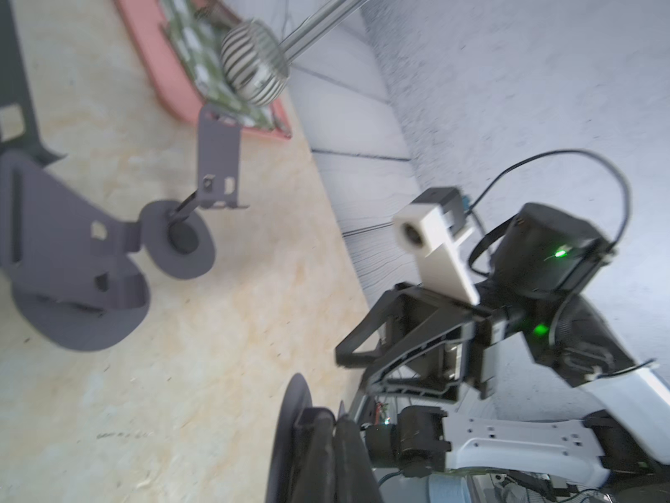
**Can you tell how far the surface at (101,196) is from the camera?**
The surface at (101,196) has a depth from the camera of 245 mm.

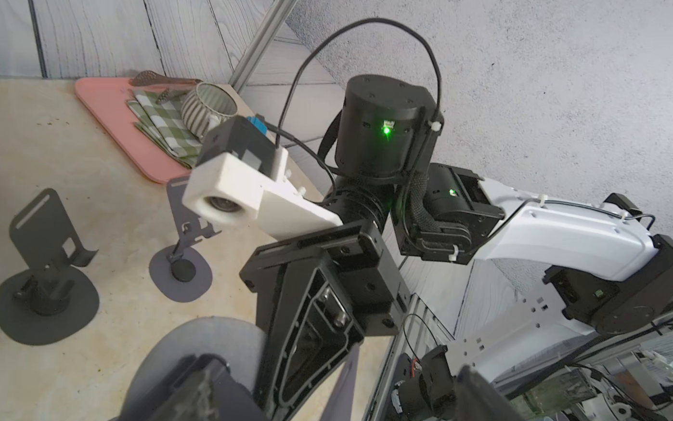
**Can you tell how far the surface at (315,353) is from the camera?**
The surface at (315,353) has a depth from the camera of 186 mm.

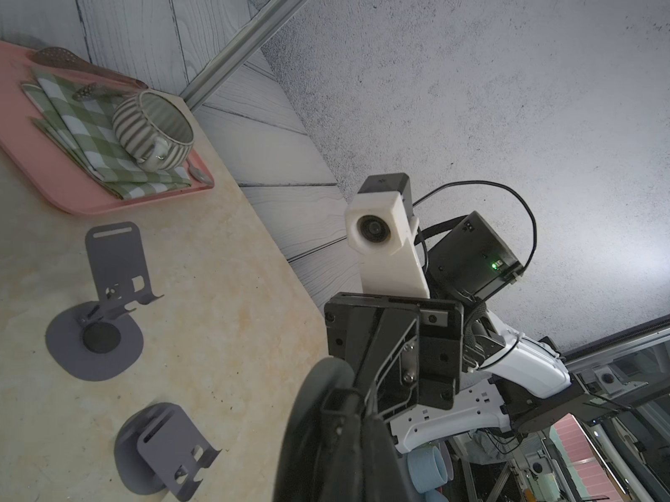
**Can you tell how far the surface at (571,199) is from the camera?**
The surface at (571,199) has a depth from the camera of 588 mm.

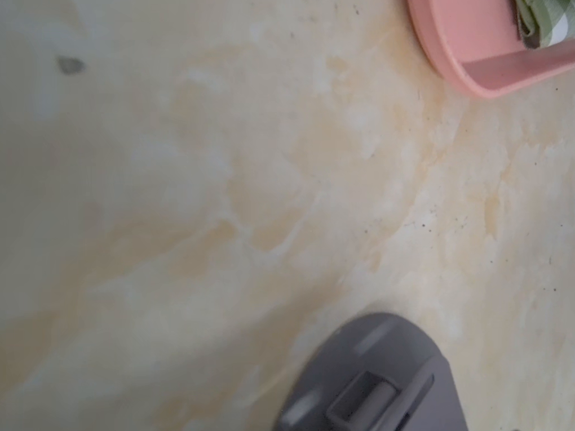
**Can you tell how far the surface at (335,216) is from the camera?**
The surface at (335,216) has a depth from the camera of 103 mm.

